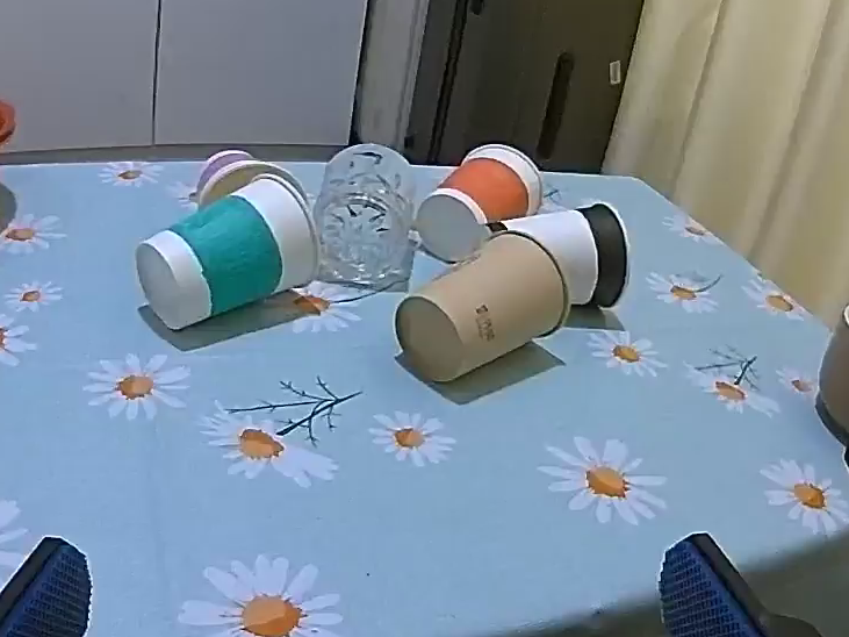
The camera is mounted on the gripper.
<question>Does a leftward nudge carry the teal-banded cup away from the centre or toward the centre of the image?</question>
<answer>away from the centre</answer>
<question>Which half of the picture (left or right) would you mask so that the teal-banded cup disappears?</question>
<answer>left</answer>
